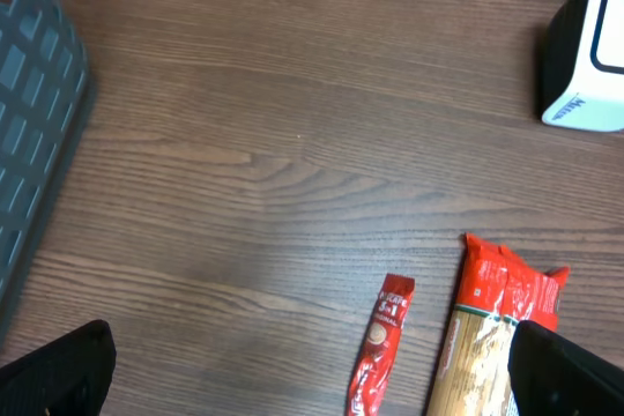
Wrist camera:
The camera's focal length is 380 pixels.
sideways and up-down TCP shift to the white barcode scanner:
Right 264 mm / up 44 mm.
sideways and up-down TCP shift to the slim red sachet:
Right 60 mm / down 163 mm.
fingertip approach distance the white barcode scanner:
274 mm.
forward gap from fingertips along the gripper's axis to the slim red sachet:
157 mm.
